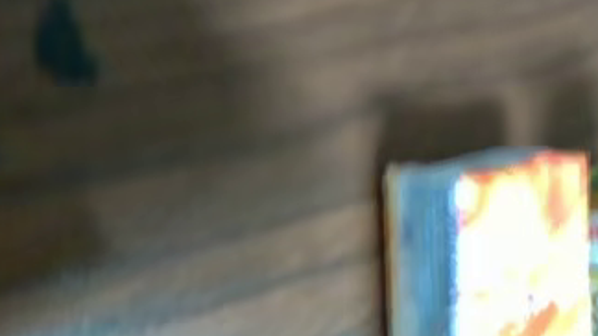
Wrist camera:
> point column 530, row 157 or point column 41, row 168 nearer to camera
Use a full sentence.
Between point column 41, row 168 and point column 530, row 157, the nearer to the camera turns out to be point column 41, row 168.
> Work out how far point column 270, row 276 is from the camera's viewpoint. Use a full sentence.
The z-distance from the camera to point column 270, row 276 is 137mm.
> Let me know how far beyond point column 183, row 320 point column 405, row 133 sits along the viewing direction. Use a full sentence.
Along the depth axis, point column 405, row 133 lies beyond point column 183, row 320 by 29mm.
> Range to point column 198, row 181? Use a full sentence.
Looking through the camera, point column 198, row 181 is about 128mm away.
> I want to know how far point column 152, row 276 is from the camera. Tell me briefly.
Point column 152, row 276 appears at a camera distance of 124mm.
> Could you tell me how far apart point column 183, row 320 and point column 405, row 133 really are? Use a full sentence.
Measured point to point, point column 183, row 320 and point column 405, row 133 are 72mm apart.
